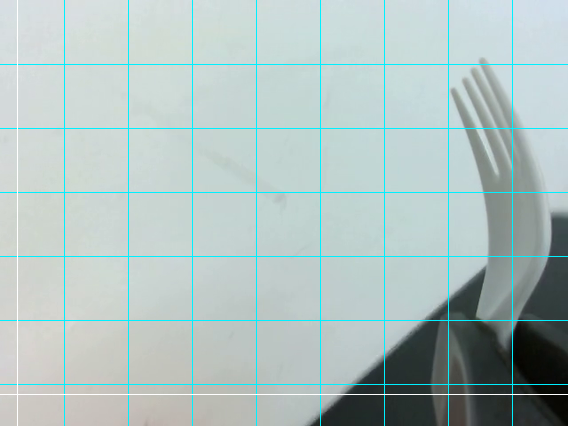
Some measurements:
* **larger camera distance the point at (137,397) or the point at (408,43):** The point at (408,43)
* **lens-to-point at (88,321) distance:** 0.255 meters
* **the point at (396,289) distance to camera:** 0.485 meters
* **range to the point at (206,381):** 0.334 meters
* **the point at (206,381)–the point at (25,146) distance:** 0.189 meters
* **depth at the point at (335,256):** 0.390 meters
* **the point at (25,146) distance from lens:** 0.204 meters
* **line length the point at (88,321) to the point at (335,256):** 0.189 meters
